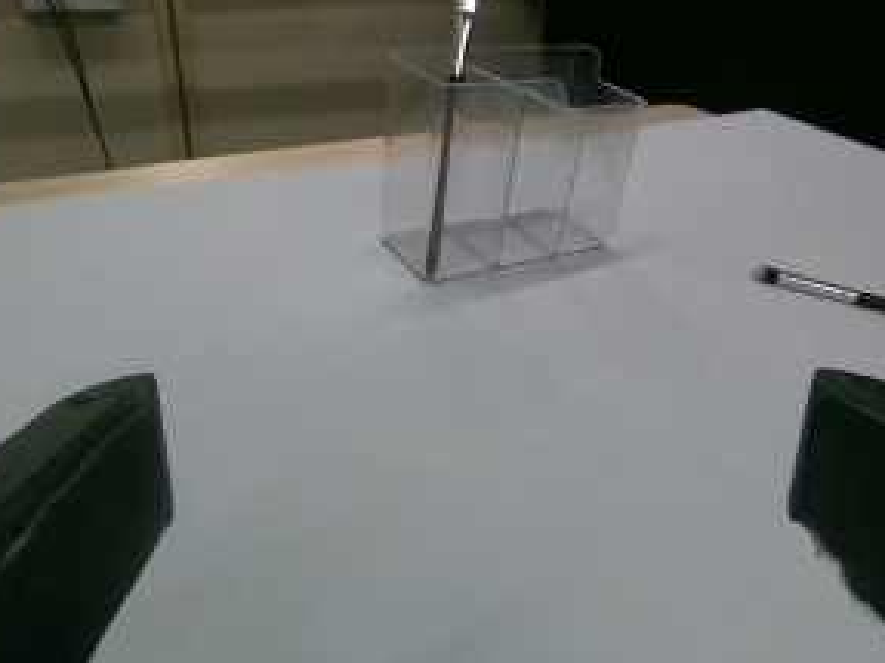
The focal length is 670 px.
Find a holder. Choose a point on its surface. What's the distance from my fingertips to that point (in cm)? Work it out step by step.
Where the fingertips would meet: pixel (471, 398), depth ≈ 11.4 cm
Holder: pixel (538, 124), depth ≈ 32.1 cm
Ahead = object depth - fingertip depth = 32.1 - 11.4 = 20.7 cm
Right of the fingertips ≈ 5.0 cm
Down from the fingertips ≈ -11.8 cm
Total distance = √(ahead² + right² + down²) = √(20.7² + 5.0² + (-11.8)²) = 24.3 cm
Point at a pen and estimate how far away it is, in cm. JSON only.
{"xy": [834, 291], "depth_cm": 36.7}
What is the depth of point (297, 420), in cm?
25.9
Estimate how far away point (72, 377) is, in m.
0.271
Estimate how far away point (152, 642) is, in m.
0.183
